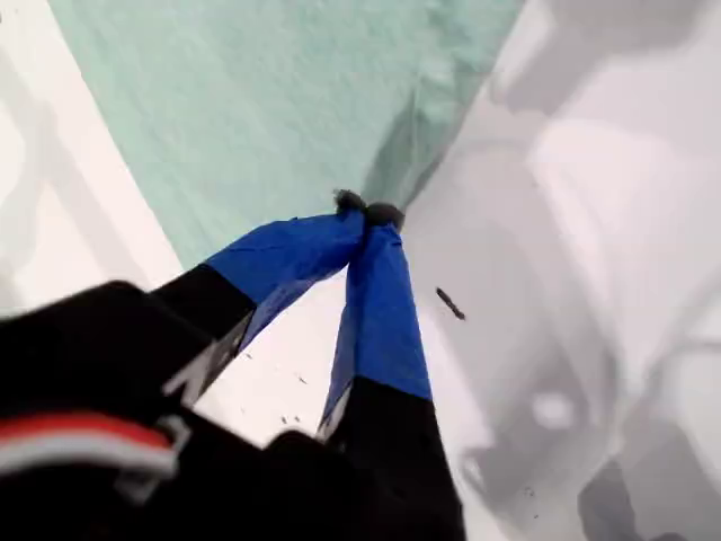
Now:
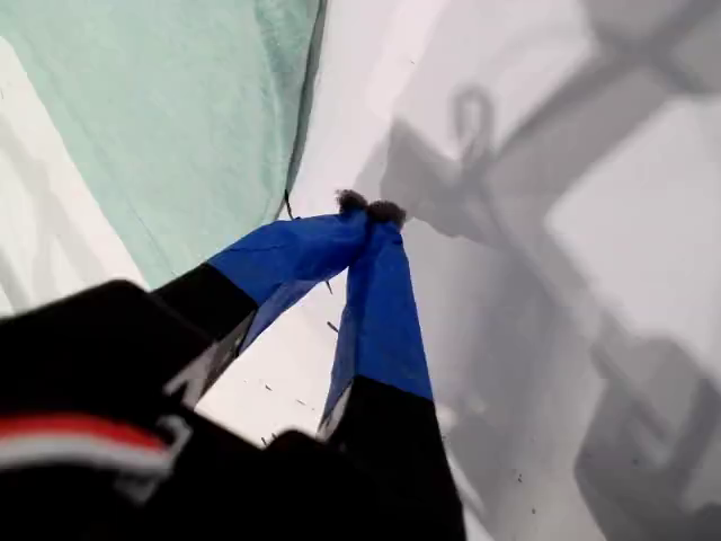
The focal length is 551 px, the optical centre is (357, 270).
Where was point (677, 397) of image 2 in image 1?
[676, 465]
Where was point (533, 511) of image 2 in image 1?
[536, 516]
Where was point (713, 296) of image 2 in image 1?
out of view
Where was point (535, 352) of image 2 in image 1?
[575, 412]
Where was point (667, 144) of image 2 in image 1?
out of view
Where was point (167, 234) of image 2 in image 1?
[213, 222]
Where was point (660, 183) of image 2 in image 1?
out of view
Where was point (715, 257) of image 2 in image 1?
out of view
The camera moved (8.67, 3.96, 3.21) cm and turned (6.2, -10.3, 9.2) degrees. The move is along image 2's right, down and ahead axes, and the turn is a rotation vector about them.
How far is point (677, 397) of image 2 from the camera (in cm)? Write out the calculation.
Same point in image 1: (676, 465)
Lens distortion: small
Corrected for the turn = (676, 465) rotated by (-6.2, 10.3, -9.2) degrees = (884, 495)
Shift in x = 884 - 677 = 207 px
Pixels from centre = 884 - 357 = 527 px
Depth = (focal length × move right - pixels from centre × move ahead) / shift = (551 × 8.67 - 527 × 3.21) / 207 = (4777.17 - 1691.67) / 207 = 3085.5 / 207 = 14.9 cm
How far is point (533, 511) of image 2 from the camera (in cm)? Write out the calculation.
Same point in image 1: (536, 516)
Lens distortion: small
Corrected for the turn = (536, 516) rotated by (-6.2, 10.3, -9.2) degrees = (717, 572)
Shift in x = 717 - 533 = 184 px
Pixels from centre = 717 - 357 = 360 px
Depth = (focal length × move right - pixels from centre × move ahead) / shift = (551 × 8.67 - 360 × 3.21) / 184 = (4777.17 - 1155.6) / 184 = 3621.57 / 184 = 19.7 cm
